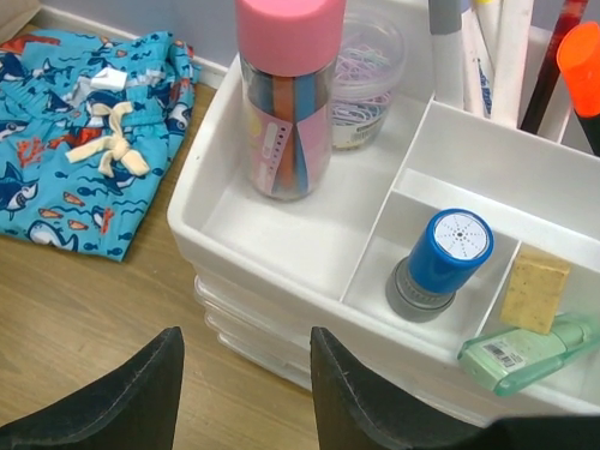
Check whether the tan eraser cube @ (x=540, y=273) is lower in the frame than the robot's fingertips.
no
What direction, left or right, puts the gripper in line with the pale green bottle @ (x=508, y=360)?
right
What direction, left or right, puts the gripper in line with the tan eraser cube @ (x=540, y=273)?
right
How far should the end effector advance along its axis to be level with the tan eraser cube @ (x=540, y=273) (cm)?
5.1 centimeters
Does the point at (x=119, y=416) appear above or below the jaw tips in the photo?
below
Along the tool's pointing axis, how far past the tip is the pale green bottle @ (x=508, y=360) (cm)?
1.7 centimeters
